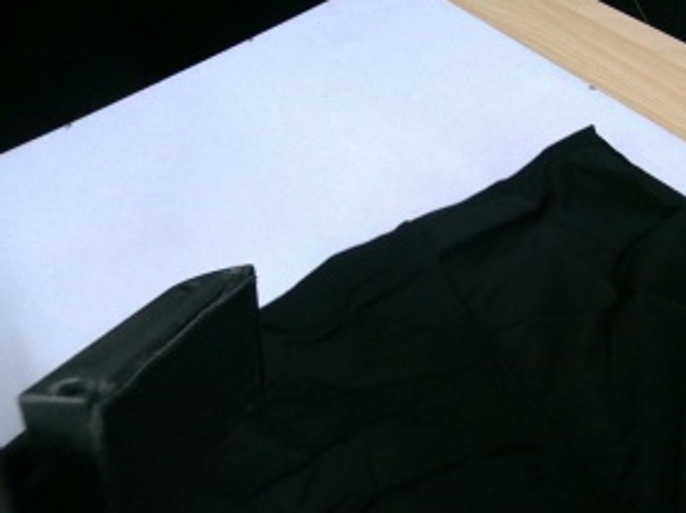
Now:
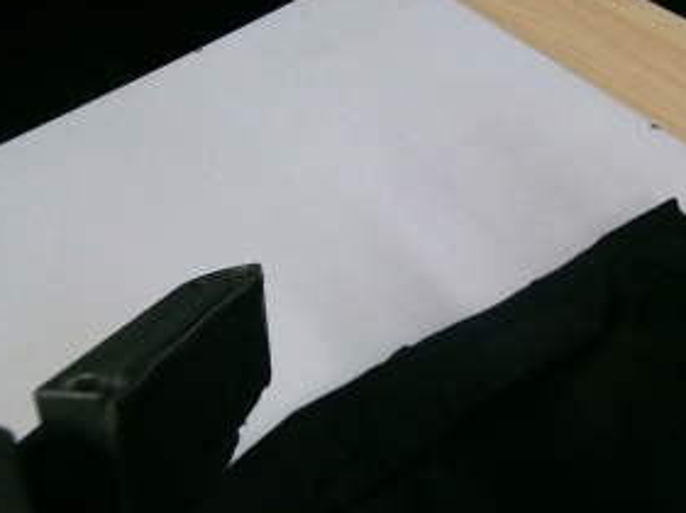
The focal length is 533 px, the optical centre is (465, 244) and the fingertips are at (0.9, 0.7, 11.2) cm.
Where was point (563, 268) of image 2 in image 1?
[517, 173]
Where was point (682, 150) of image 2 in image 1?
[611, 103]
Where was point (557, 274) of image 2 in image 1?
[513, 176]
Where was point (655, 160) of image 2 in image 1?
[590, 108]
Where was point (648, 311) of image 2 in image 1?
[571, 196]
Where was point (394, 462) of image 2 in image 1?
[398, 281]
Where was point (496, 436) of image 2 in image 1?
[466, 268]
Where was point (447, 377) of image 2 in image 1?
[435, 234]
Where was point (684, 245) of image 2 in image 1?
[597, 153]
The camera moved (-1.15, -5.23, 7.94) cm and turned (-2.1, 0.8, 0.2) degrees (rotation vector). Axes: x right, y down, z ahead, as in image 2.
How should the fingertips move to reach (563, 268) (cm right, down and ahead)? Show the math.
Match in image 1: (517, 173)
Lens distortion: small
With the camera's turn undone = (517, 173) rotated by (2.1, -0.8, -0.2) degrees = (509, 153)
Parallax in y = 153 - 268 = -115 px
Pixels from centre = 153 - 244 = -91 px
Depth = (focal length · move down - pixels from centre · move ahead) / parallax = (533 · (-5.23) - (-91) · 7.94) / (-115) = (-2787.59 - (-722.54)) / (-115) = -2065.05 / (-115) = 18.0 cm
Right of the camera = (x - centre x) · depth / focal length = (563 - 465) · 18.0 / 533 = 3.3 cm
Down from the camera = (y - centre y) · depth / focal length = (268 - 244) · 18.0 / 533 = 0.8 cm
From the fingertips = (right, down, depth) - fingertips = (3.3, 0.8, 18.0) - (0.9, 0.7, 11.2) = (2.4, 0.1, 6.8) cm
Between the fingers? no
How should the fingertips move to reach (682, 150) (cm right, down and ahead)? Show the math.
Match in image 1: (611, 103)
Lens distortion: small
With the camera's turn undone = (611, 103) rotated by (2.1, -0.8, -0.2) degrees = (604, 82)
Parallax in x = 604 - 682 = -78 px
Pixels from centre = 604 - 465 = 139 px
Depth = (focal length · move right - pixels from centre · move ahead) / parallax = (533 · (-1.15) - 139 · 7.94) / (-78) = (-612.95 - 1103.66) / (-78) = -1716.61 / (-78) = 22.0 cm
Right of the camera = (x - centre x) · depth / focal length = (682 - 465) · 22.0 / 533 = 9.0 cm
Down from the camera = (y - centre y) · depth / focal length = (150 - 244) · 22.0 / 533 = -3.9 cm
From the fingertips = (right, down, depth) - fingertips = (9.0, -3.9, 22.0) - (0.9, 0.7, 11.2) = (8.1, -4.6, 10.8) cm
Between the fingers? no
